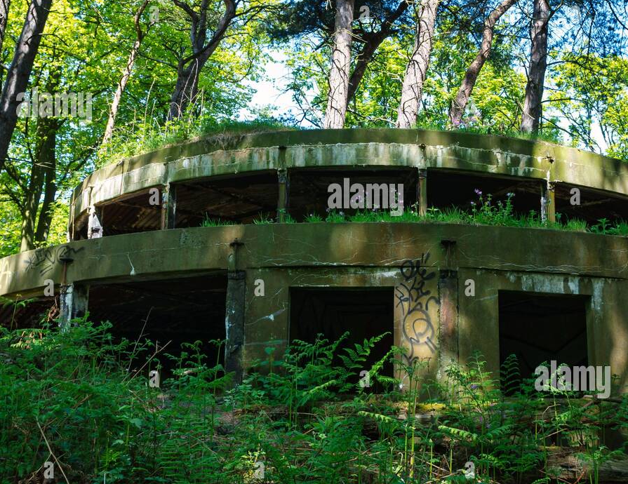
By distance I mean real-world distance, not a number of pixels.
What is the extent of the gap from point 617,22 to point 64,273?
17.7m

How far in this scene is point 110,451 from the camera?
24.6ft

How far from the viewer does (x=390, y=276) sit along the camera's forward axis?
501 inches

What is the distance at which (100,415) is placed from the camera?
25.1ft

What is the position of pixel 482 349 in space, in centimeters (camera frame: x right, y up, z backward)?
(260, -166, -1239)

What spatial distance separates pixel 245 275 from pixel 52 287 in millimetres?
4268

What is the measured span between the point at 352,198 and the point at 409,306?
468 centimetres

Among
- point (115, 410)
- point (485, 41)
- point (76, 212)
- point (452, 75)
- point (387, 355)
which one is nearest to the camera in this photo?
point (115, 410)

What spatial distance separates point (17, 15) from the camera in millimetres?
28755

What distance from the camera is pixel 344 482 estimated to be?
7519 millimetres

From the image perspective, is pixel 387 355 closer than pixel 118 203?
Yes

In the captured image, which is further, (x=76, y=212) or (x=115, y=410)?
(x=76, y=212)

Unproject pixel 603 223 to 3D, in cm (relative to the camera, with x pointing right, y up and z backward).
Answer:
(558, 36, -1535)

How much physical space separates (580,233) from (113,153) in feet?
39.8

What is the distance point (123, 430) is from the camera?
785 cm

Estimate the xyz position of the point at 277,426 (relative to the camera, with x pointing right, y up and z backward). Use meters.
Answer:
(-0.40, -2.06, -9.15)

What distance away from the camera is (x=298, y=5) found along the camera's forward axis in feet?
89.8

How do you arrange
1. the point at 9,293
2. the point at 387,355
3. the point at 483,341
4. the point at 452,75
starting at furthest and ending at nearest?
the point at 452,75 → the point at 9,293 → the point at 483,341 → the point at 387,355

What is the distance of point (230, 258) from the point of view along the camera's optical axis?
523 inches

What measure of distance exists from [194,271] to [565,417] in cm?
688

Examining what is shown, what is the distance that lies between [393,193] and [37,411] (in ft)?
32.2

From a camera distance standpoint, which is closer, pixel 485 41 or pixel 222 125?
pixel 222 125

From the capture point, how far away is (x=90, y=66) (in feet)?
99.0
